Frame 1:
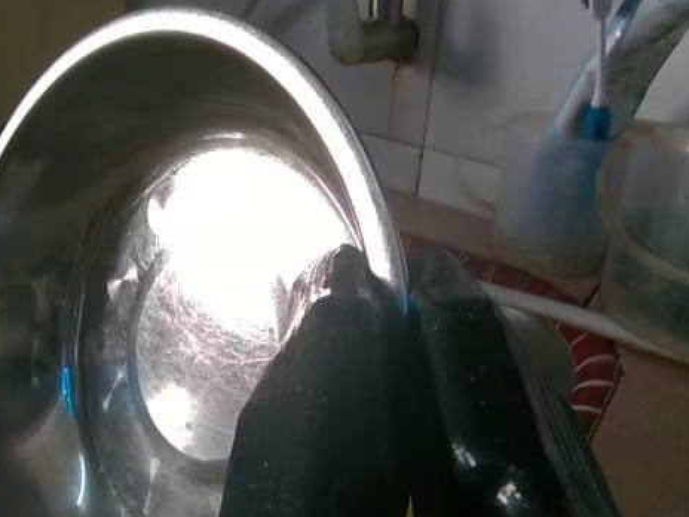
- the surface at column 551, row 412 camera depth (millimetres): 64
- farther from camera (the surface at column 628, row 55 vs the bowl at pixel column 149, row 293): surface at column 628, row 55
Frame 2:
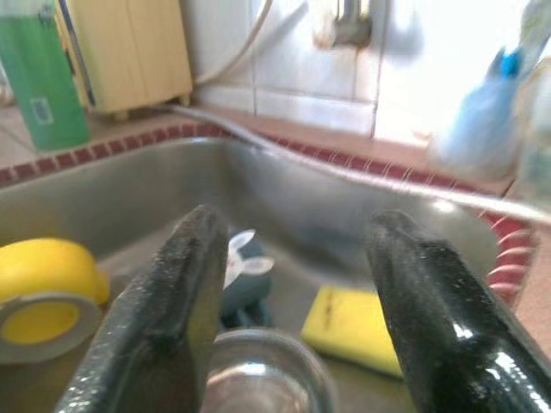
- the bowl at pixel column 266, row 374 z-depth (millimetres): 315
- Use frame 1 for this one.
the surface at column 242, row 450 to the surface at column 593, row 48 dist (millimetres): 277
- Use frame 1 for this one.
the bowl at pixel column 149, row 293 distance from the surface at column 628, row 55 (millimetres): 236
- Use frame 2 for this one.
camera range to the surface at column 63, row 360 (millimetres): 328
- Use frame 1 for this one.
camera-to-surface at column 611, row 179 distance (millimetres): 278
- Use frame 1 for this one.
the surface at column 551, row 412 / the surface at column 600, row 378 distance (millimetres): 221
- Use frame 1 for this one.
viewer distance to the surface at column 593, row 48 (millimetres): 278
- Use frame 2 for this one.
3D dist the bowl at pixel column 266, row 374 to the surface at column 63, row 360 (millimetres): 194
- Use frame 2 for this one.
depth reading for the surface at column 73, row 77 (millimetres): 408
